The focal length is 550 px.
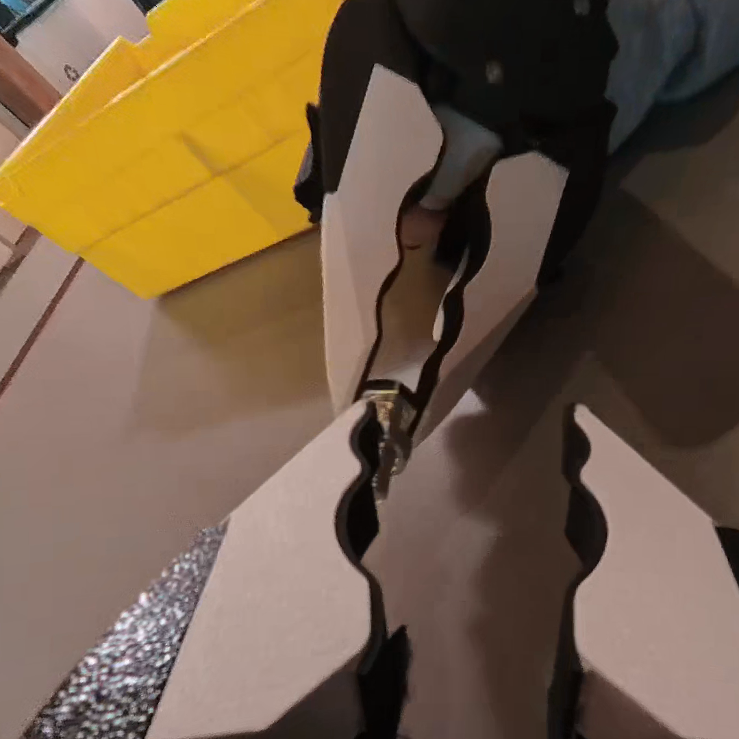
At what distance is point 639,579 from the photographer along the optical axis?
2.85 inches

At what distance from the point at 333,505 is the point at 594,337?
132mm

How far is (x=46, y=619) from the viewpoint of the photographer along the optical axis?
0.905 feet

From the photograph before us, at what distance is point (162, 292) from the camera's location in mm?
449

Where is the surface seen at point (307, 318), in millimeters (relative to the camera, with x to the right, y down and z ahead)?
(-29, -23, 314)

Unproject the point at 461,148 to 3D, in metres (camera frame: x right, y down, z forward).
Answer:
(0.034, -0.073, 0.202)

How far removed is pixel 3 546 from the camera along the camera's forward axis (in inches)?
13.69

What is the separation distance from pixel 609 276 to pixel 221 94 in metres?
0.216

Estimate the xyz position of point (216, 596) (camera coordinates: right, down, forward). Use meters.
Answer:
(-0.021, 0.033, 0.080)

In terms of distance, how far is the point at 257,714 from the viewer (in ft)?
0.202

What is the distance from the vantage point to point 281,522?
94 mm

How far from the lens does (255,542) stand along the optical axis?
0.296 feet

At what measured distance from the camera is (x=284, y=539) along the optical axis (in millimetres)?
90

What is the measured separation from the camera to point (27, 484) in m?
0.383
